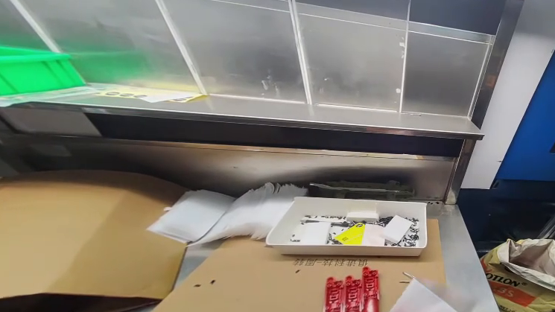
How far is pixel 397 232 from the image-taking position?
620 mm

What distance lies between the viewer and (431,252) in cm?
54.6

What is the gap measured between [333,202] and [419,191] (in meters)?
0.30

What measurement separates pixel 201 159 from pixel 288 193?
269 millimetres

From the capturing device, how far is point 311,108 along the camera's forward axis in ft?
2.29

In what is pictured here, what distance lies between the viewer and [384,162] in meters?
0.75

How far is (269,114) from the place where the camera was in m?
0.75

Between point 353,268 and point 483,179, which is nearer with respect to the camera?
point 353,268

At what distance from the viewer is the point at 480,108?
1.634 feet

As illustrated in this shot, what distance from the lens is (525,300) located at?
1.923 ft

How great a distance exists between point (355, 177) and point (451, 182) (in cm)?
32.3

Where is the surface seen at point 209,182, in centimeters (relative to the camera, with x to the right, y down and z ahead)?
(-18.1, 11.1, 99.4)

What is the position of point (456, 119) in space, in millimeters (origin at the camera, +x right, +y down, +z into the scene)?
(410, -148, 551)

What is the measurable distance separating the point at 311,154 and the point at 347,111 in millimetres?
281

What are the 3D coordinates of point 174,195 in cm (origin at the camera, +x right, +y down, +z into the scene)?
(-25.6, 15.6, 97.9)

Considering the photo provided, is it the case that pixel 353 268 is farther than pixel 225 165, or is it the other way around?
pixel 225 165

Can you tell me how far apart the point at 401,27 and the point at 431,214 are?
681 mm

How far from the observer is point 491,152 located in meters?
0.58

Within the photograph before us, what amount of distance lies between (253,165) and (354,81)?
47.8 cm

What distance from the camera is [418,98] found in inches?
22.48
